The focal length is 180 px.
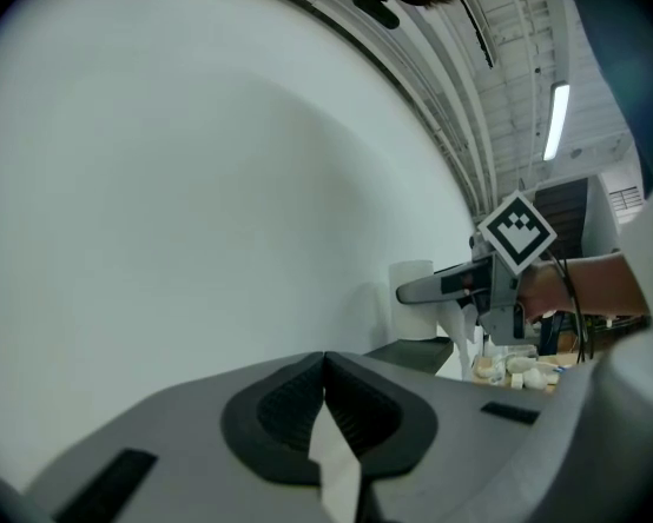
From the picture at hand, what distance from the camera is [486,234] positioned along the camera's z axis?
0.514 feet

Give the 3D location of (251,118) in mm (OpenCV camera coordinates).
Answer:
(-87, -171, 170)

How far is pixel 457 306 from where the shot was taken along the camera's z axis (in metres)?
0.194

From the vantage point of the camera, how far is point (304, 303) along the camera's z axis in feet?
0.571

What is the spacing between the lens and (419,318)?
0.662 ft

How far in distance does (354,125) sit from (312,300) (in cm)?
36.9

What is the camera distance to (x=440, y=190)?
2.671 ft

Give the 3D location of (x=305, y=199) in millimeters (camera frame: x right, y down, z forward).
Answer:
(-24, -72, 200)

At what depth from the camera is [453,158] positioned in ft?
4.782

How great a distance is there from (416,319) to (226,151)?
0.283 m

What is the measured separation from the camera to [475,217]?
8.338 ft

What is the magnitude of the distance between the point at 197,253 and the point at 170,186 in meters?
0.062

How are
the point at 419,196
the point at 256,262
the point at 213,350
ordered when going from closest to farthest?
the point at 213,350, the point at 256,262, the point at 419,196

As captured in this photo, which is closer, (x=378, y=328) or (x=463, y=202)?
(x=378, y=328)

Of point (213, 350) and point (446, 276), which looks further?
point (446, 276)

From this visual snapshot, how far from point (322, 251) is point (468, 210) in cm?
282.4

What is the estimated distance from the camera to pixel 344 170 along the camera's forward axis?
0.264 meters

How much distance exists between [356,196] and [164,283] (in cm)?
26.3

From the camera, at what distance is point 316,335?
17.6cm

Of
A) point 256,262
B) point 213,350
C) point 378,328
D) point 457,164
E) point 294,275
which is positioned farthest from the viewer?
point 457,164

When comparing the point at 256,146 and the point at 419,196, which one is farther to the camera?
the point at 419,196

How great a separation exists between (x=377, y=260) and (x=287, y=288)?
16.2cm

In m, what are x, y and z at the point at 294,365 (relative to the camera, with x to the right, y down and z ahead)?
(-0.017, 0.055, 0.085)
